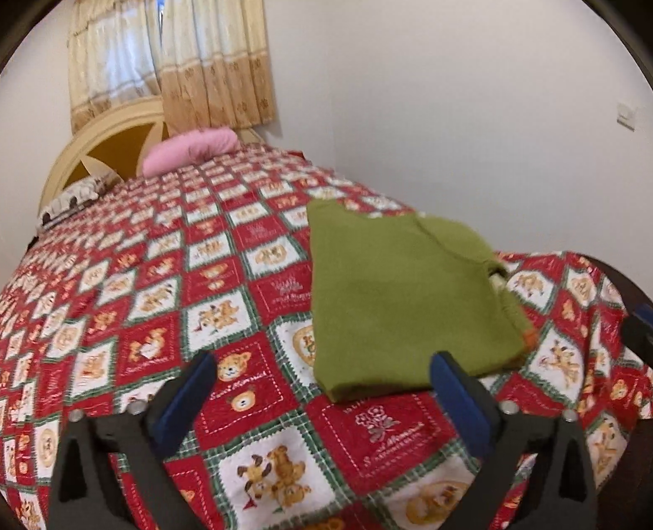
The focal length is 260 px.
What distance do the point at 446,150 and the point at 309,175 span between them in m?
0.857

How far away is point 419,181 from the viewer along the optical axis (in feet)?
4.550

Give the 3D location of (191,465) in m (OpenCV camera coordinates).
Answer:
(-0.103, 0.152, 0.129)

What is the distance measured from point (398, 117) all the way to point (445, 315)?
57.74 inches

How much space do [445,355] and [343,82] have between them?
196.0 centimetres

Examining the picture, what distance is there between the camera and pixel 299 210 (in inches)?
19.45

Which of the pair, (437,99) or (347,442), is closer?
(347,442)

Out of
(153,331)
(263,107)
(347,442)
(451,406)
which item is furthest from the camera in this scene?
(263,107)

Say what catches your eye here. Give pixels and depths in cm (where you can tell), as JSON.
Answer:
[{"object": "bed", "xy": [170, 296], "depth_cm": 30.0}, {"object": "pink pillow", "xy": [191, 152], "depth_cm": 106.2}, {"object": "headboard", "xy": [116, 138]}, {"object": "folded green garment", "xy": [396, 305], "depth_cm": 20.8}]

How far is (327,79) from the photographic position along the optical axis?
1.637 m

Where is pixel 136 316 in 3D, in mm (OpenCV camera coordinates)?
(-252, 64, 267)

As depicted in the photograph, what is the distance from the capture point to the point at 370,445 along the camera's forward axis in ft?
0.487

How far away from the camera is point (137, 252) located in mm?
417

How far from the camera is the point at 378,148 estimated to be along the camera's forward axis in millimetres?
1562

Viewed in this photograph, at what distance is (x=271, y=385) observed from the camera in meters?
0.194

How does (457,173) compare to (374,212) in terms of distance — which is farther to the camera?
(457,173)

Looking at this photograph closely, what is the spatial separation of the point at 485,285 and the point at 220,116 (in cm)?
178.2

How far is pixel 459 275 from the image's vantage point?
0.225m
